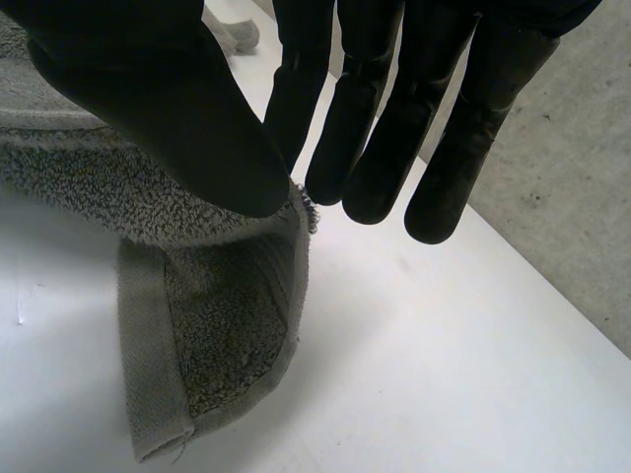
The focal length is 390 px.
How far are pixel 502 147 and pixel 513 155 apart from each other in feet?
0.067

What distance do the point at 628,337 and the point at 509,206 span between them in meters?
0.238

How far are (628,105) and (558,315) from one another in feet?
0.948

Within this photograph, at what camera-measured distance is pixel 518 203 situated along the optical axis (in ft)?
1.948

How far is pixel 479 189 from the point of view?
2.049 ft

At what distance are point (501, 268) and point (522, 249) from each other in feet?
0.460

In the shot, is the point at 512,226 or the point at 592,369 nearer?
the point at 592,369

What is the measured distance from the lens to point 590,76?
20.50 inches

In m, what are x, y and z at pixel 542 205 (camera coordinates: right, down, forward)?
(0.343, -0.041, 0.574)

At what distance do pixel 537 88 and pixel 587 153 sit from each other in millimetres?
116

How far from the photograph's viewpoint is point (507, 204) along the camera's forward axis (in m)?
0.603

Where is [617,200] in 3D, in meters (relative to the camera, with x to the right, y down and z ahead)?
(0.414, -0.044, 0.520)

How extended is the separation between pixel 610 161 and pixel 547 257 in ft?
0.509

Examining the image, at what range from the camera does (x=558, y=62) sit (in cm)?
54.0

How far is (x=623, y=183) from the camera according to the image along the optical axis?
1.688 feet

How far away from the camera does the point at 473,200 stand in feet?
2.072

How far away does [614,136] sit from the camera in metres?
0.513

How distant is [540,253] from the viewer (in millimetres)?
583

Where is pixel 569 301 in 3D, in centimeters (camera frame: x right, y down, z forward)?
(38.0, 10.0, 56.8)
